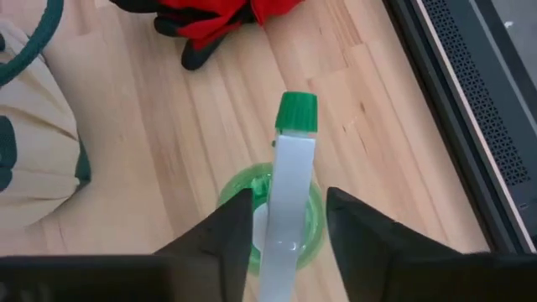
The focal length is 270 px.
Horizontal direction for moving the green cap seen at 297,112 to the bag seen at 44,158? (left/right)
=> left
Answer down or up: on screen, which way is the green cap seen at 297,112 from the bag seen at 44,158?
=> up
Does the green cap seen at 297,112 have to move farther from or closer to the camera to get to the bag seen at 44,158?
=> farther
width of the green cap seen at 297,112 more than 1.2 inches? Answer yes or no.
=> no
